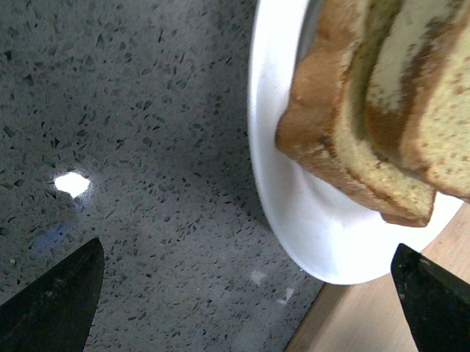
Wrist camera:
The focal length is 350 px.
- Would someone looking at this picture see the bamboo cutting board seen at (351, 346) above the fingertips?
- no
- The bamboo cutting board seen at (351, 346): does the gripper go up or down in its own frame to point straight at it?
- down
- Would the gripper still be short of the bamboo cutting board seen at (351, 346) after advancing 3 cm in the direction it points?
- yes
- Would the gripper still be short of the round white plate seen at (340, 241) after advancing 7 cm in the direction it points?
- no
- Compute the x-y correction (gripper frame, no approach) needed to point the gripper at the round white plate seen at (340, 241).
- right: 4.8 cm / down: 3.2 cm
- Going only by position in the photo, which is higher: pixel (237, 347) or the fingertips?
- the fingertips
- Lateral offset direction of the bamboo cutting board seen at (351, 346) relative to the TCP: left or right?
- right
